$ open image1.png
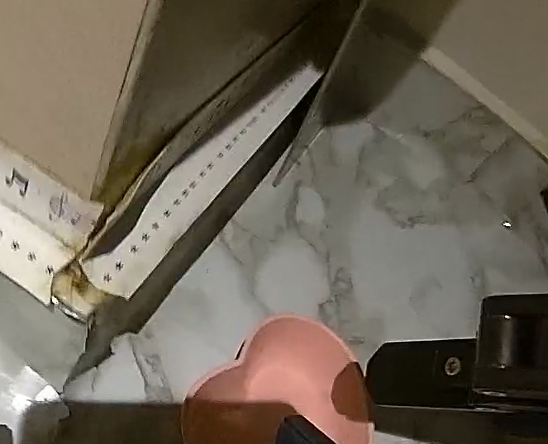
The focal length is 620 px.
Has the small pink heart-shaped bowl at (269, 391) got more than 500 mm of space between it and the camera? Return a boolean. false
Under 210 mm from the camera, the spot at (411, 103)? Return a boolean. false
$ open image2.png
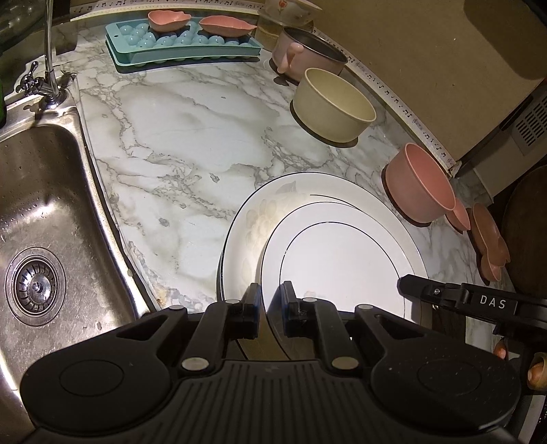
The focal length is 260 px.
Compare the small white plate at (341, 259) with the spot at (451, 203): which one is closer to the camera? the small white plate at (341, 259)
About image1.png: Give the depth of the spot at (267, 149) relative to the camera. approximately 264 mm
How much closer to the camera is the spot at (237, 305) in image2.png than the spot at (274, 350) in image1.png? 116 mm
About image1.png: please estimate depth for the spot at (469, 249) approximately 337 mm
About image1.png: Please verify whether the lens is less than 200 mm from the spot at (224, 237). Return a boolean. false
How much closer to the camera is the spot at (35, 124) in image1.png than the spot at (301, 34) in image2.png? 222 mm
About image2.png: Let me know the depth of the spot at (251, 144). approximately 261 mm
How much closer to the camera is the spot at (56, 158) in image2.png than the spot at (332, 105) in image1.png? 140 mm
